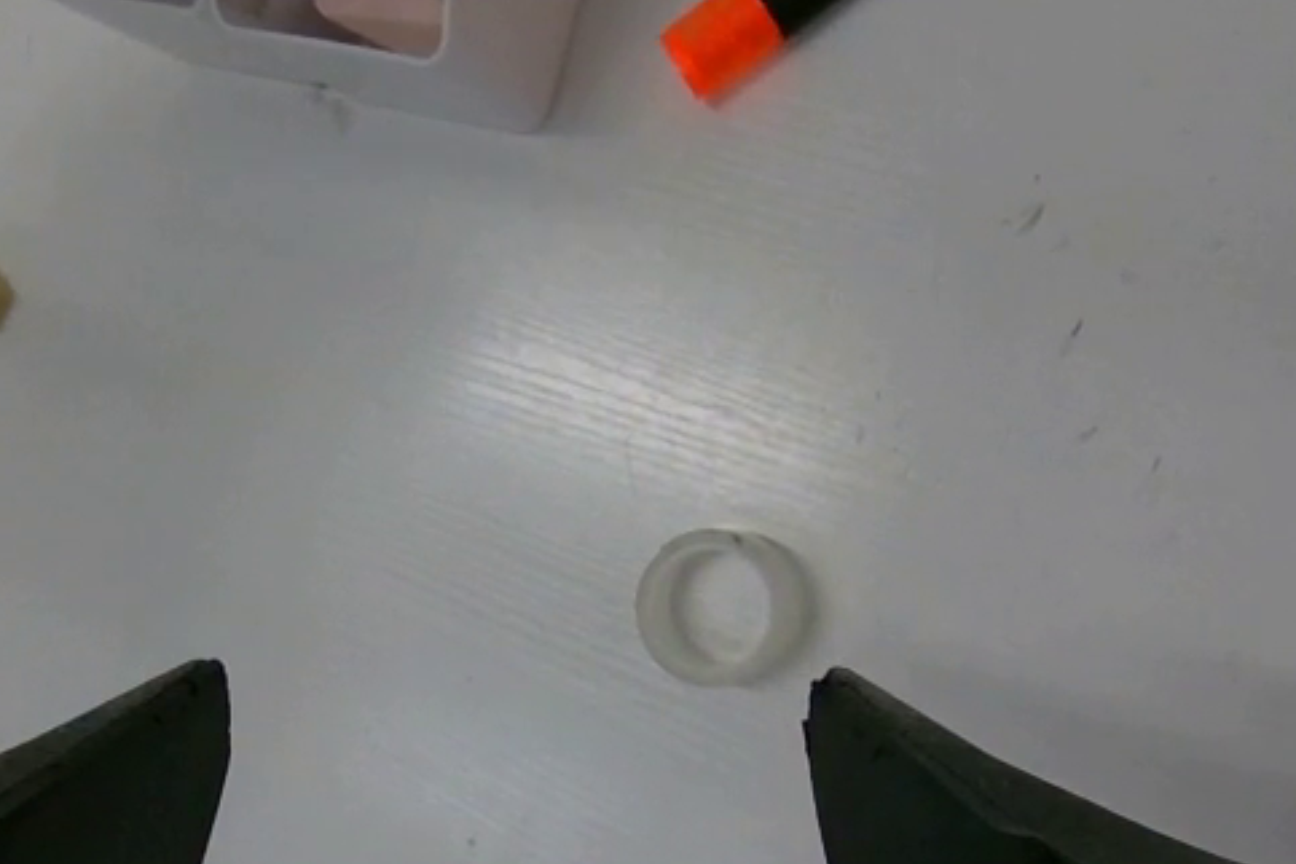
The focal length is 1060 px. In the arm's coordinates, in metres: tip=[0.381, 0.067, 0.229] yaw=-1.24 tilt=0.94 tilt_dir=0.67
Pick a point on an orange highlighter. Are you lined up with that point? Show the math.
Orange highlighter: at (720, 44)
Spot straight below the gripper: (808, 611)
Offset right in the image ≈ -0.024 m
Offset up in the image ≈ 0.180 m
Image right, in the arm's axes = (cos(yaw), sin(yaw)) = (cos(-1.24), sin(-1.24)) = (0.325, -0.946)
Image up, in the arm's axes = (-sin(yaw), cos(yaw)) = (0.946, 0.325)
Move = offset right * image right + offset up * image up = -0.024 * (0.325, -0.946) + 0.180 * (0.946, 0.325) = (0.162, 0.081) m
New position = tip + move = (0.381, 0.067) + (0.162, 0.081) = (0.543, 0.148) m
Distance to move = sqrt(0.162^2 + 0.081^2) = 0.181 m
Lined up (within 0.02 m)? 0.181 >= 0.02, so no
